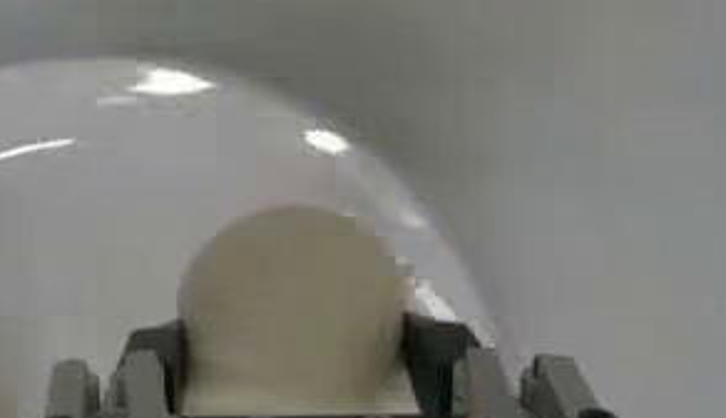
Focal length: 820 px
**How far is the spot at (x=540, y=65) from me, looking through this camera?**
The spot at (x=540, y=65) sits about 36.0 cm away.

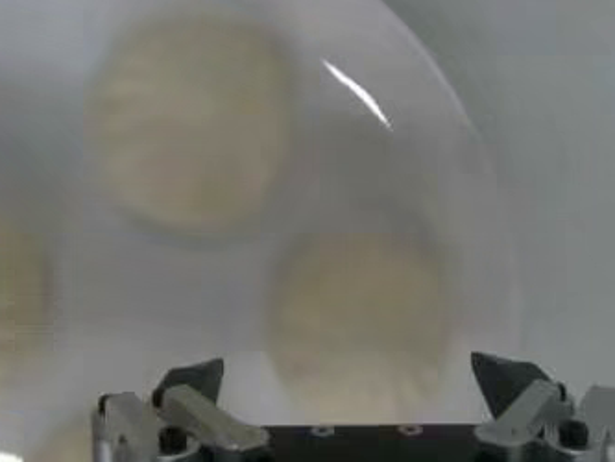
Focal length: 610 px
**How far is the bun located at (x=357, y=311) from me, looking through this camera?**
The bun located at (x=357, y=311) sits about 26.1 cm away.

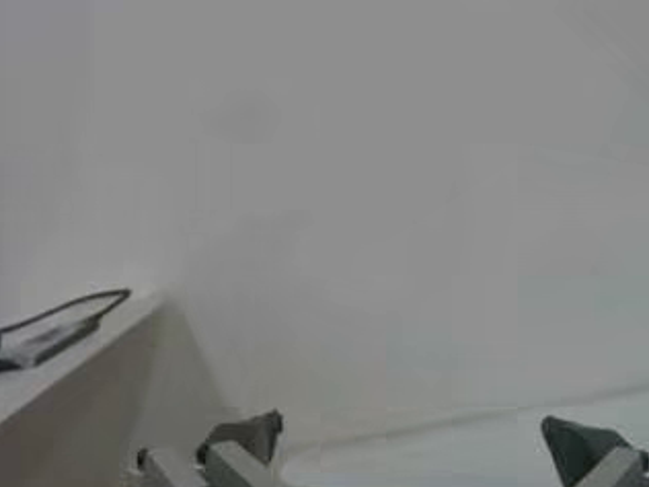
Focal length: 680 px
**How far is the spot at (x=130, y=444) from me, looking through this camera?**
The spot at (x=130, y=444) sits about 72.7 cm away.

